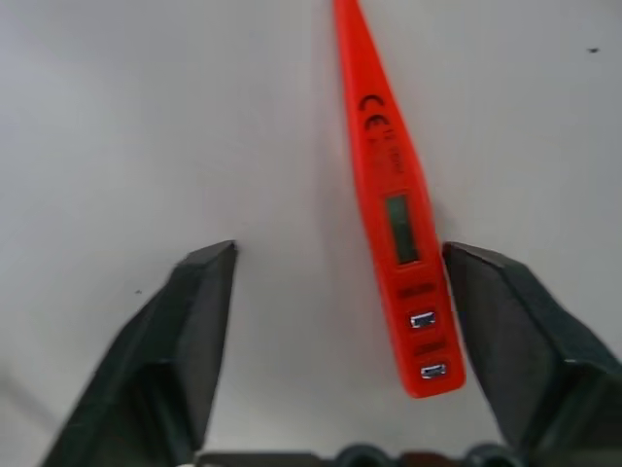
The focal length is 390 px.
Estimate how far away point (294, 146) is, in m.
0.096
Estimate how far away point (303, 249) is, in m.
0.100
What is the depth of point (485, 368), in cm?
8.4
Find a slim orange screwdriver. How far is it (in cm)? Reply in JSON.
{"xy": [398, 200], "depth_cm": 8.8}
